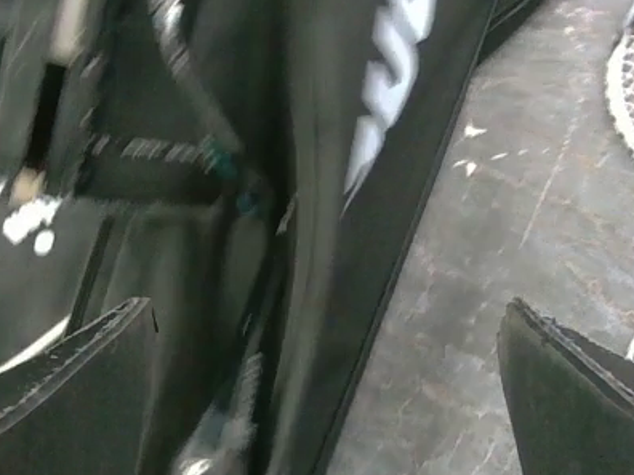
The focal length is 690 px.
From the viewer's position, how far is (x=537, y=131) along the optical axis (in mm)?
387

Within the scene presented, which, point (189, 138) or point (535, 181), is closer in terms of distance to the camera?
point (189, 138)

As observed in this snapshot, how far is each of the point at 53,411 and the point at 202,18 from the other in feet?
0.570

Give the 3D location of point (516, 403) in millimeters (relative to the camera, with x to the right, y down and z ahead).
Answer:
(39, 32, 133)

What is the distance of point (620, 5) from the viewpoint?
0.412 meters

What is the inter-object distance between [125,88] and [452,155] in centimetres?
21.5

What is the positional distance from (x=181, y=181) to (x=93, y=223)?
0.556 feet

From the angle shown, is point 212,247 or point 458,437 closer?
point 212,247

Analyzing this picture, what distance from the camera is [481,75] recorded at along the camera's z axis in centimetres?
41.1

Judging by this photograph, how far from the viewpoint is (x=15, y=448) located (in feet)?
0.273

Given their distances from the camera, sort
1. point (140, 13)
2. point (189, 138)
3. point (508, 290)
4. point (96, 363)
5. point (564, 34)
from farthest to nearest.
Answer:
point (564, 34) → point (508, 290) → point (189, 138) → point (140, 13) → point (96, 363)

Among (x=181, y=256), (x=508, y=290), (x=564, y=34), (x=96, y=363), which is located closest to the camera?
(x=96, y=363)

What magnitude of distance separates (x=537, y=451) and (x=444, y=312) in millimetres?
236

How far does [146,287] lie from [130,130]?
2.77 inches

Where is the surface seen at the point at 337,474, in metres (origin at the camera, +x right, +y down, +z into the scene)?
(0.010, 0.113, 0.330)

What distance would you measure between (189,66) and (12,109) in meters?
0.063

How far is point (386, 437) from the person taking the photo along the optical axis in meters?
0.332

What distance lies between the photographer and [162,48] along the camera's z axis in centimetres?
22.8

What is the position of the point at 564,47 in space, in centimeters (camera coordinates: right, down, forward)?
(14.8, -11.4, 40.8)

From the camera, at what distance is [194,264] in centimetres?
27.4

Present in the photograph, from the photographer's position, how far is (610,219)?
1.167ft

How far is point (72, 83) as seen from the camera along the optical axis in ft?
0.689
